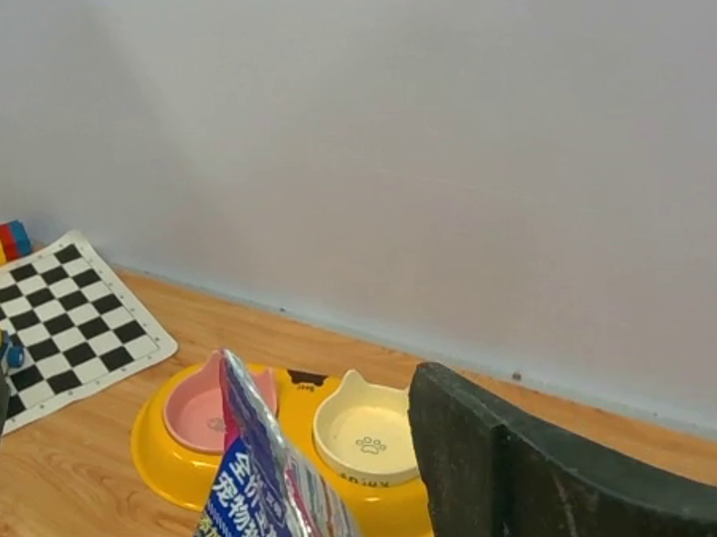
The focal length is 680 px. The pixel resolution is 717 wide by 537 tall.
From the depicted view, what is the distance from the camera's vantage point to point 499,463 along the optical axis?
10.1cm

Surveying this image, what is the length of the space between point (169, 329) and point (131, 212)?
194 mm

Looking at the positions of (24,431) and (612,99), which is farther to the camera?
(24,431)

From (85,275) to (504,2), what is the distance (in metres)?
0.678

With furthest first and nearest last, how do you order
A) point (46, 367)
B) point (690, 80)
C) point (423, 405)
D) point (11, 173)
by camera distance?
point (11, 173) → point (46, 367) → point (690, 80) → point (423, 405)

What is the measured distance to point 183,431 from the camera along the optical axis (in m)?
0.726

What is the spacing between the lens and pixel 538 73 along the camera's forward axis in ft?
2.307

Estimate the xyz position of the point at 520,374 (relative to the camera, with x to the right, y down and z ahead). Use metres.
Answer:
(0.197, 0.134, 0.904)

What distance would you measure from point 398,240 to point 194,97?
307 millimetres

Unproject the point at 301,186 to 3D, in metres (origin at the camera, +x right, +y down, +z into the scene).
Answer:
(-0.074, -0.101, 0.855)

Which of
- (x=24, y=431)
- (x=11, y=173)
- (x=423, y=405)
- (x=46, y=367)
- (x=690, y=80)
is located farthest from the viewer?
(x=11, y=173)

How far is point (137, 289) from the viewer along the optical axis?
0.972m

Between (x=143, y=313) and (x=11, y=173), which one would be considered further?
(x=11, y=173)

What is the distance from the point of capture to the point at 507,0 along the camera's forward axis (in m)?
0.674

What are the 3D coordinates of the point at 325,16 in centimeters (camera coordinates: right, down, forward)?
(-3.8, -26.4, 73.0)

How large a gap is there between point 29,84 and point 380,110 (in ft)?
1.663

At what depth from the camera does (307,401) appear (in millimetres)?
765

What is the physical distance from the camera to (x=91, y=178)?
96.0 cm

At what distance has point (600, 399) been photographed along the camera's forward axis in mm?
871

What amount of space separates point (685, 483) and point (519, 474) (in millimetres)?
20

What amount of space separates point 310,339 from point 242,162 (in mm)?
248

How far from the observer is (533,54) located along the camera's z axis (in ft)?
2.280

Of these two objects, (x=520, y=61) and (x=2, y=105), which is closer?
(x=520, y=61)
